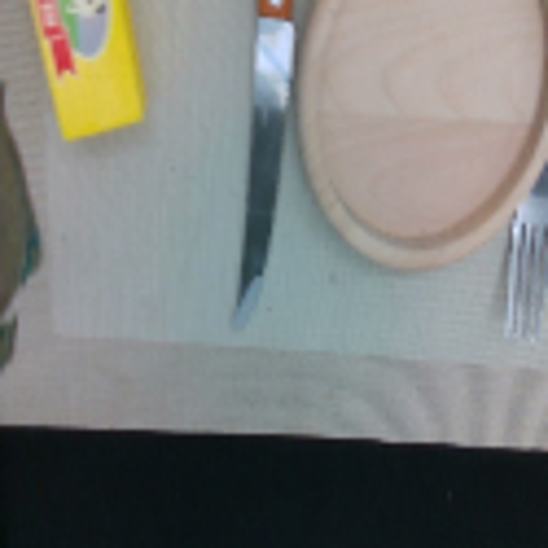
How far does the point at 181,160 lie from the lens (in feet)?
0.858

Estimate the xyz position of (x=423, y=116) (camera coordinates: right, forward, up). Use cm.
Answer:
(7.0, 25.2, 5.5)

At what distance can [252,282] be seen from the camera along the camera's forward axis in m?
0.279

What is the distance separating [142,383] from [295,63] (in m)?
0.156

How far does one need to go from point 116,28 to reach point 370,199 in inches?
5.10

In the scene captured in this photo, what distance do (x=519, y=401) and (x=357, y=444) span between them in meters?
0.091

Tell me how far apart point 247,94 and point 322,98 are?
3.5 centimetres

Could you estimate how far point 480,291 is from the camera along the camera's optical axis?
0.278 m

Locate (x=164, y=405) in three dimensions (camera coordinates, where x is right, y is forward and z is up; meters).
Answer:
(-0.063, 0.305, -0.056)

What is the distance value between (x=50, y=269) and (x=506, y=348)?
0.243 metres

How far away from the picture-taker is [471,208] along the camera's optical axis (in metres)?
0.265

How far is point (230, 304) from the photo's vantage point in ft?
0.935

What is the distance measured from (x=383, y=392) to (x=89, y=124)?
0.605 ft

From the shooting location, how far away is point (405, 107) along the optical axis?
250 mm

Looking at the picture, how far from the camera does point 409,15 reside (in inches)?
9.37

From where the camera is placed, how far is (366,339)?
0.289m

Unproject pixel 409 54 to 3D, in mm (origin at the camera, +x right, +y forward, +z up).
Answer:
(61, 243, 74)

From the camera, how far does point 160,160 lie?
0.262 m
